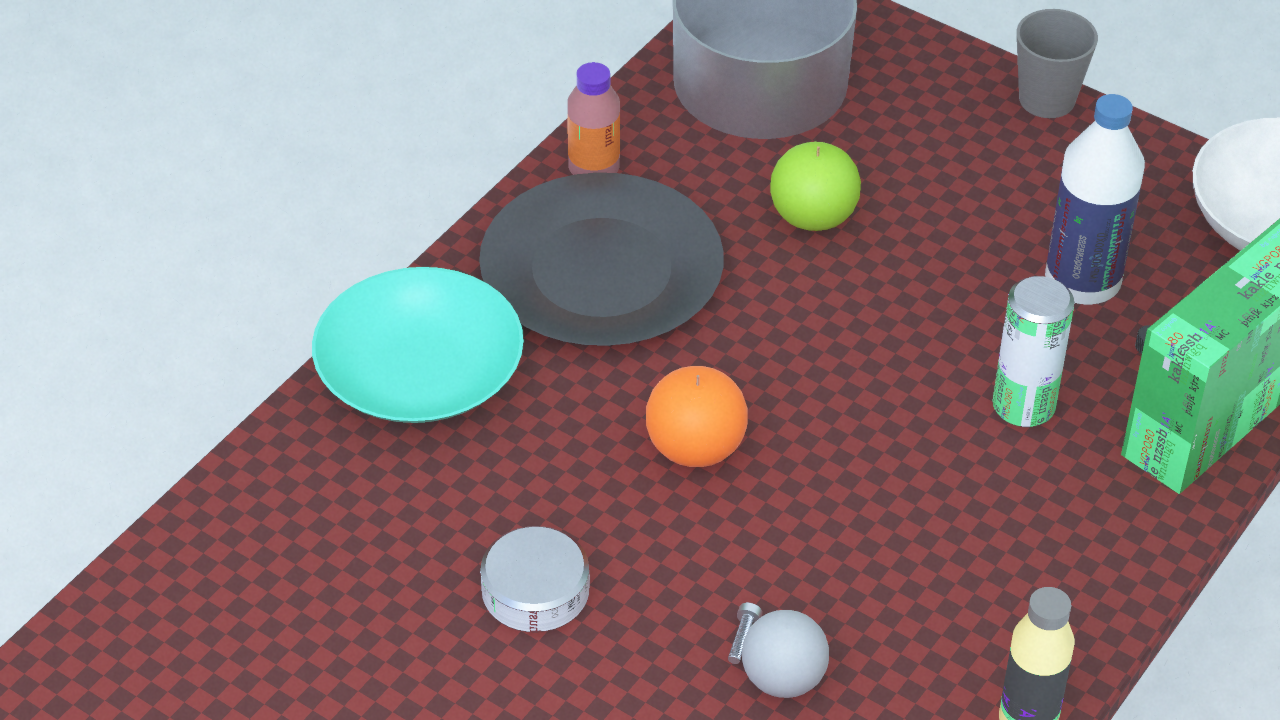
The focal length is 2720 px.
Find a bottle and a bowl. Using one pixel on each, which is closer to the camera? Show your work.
Bottle: pixel (1039, 659), depth ≈ 198.5 cm
Bowl: pixel (417, 344), depth ≈ 232.8 cm
Depths: 198.5 < 232.8
Answer: bottle
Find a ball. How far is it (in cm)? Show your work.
Pixel: (785, 653)
Edges: (785, 610), (785, 697)
Apparent size = 697 - 610 = 87 px
Real size ≈ 6.5 cm
Distance from the camera = focal length · real size / apparent size = 2720 · 6.5 / 87 = 203.2 cm
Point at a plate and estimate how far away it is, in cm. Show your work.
Pixel: (602, 258)
Edges: (480, 253), (722, 264)
Apparent size = √((722 - 480)² + (264 - 253)²) = 242 px
Real size ≈ 21.2 cm
Distance from the camera = focal length · real size / apparent size = 2720 · 21.2 / 242 = 238.3 cm
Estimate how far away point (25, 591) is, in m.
3.162
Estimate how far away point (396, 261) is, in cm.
353.3
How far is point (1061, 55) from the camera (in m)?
2.546
